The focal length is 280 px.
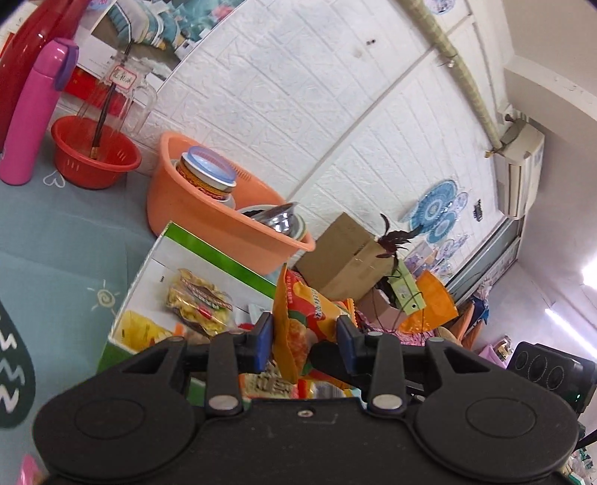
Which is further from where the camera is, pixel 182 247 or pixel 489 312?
pixel 489 312

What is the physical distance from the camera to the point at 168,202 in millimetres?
348

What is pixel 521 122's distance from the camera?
92.9cm

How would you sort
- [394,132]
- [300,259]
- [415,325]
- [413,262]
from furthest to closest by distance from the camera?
[413,262] > [415,325] > [300,259] > [394,132]

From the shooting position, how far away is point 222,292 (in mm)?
371

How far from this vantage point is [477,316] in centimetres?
253.7

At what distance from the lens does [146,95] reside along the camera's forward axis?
34.0cm

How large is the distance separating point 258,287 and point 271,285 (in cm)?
1.9

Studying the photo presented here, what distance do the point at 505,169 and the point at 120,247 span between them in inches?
60.47

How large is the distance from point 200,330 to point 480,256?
2.26 m

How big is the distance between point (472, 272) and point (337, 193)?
77.45 inches

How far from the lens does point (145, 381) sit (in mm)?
62

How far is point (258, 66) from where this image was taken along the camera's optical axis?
1.488 ft

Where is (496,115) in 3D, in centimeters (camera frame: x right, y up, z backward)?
(82.1, 60.5, -87.2)

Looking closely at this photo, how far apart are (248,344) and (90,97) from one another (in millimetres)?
475

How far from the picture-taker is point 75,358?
167 mm

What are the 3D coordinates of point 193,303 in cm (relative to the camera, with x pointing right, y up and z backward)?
(-12.7, -5.3, -29.4)

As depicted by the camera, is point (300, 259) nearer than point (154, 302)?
No

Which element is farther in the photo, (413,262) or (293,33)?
(413,262)

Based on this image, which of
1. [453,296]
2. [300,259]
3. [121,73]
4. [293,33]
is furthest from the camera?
[453,296]

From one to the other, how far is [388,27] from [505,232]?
2.15 metres

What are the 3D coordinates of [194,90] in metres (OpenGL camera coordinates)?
(-0.211, 0.314, -0.432)

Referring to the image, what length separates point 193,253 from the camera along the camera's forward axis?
13.63 inches
